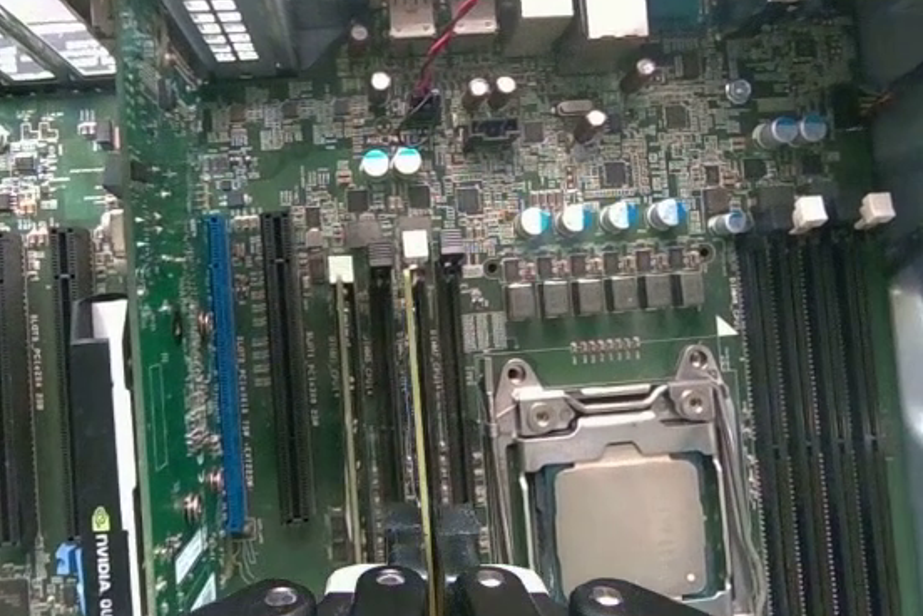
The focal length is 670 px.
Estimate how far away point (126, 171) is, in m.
0.129
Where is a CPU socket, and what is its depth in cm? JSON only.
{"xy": [632, 514], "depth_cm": 19.2}
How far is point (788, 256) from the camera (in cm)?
20.2
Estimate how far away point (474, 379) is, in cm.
20.0
